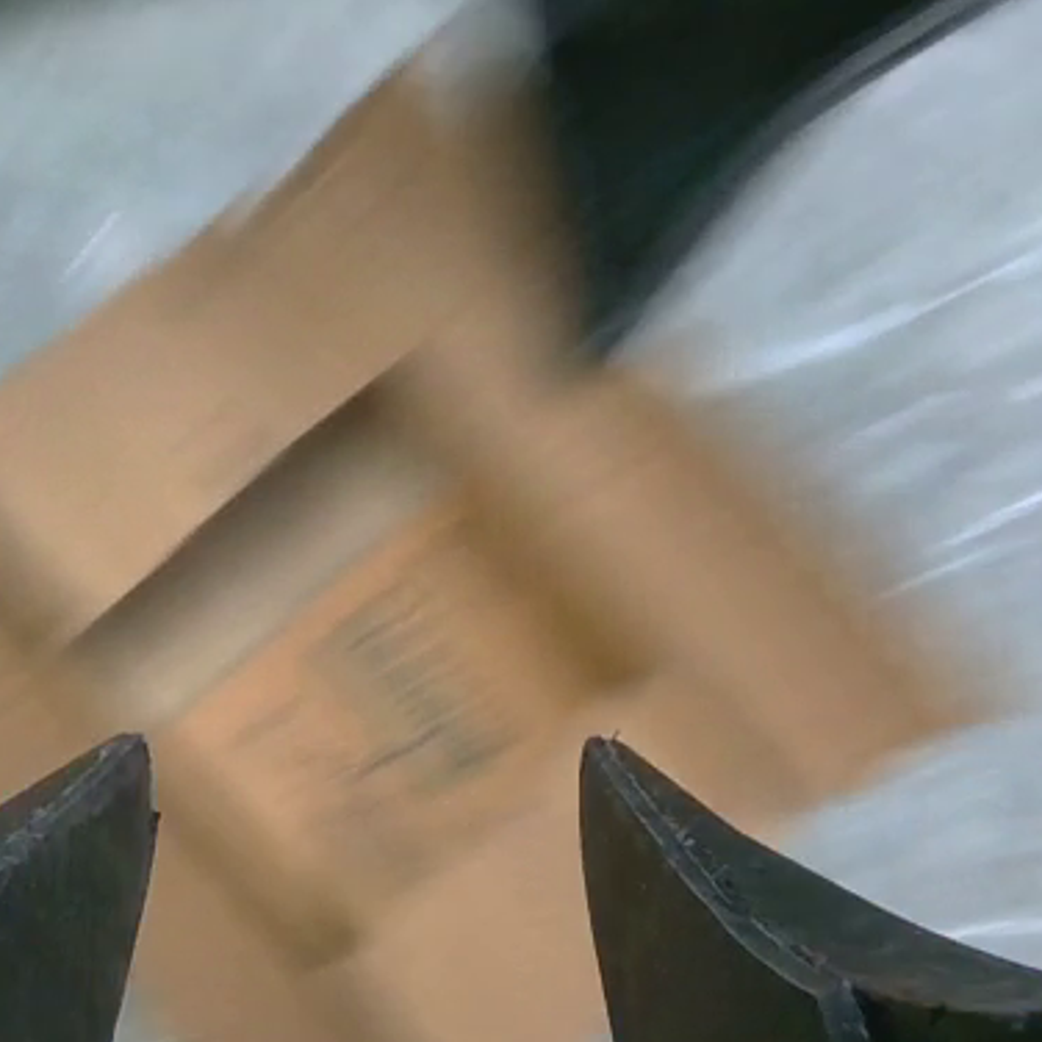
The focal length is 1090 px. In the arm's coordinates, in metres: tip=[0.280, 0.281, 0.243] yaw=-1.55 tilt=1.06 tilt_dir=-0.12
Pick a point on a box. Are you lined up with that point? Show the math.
Box: pixel (303, 522)
Where the gripper would land if lowered vertically: (266, 784)
Error right in the image ~ 0.007 m
Error up in the image ~ 0.065 m
Image right, in the arm's axes = (cos(yaw), sin(yaw)) = (cos(-1.55), sin(-1.55)) = (0.021, -1.000)
Image up, in the arm's axes = (-sin(yaw), cos(yaw)) = (1.000, 0.021)
Move = error right * image right + error up * image up = 0.007 * (0.021, -1.000) + 0.065 * (1.000, 0.021) = (0.065, -0.006) m
Target = tip + move = (0.280, 0.281) + (0.065, -0.006) = (0.345, 0.275) m
Distance to move = sqrt(0.065**2 + (-0.006)**2) = 0.065 m
Lined up (within 0.02 m)? 0.065 >= 0.02, so no
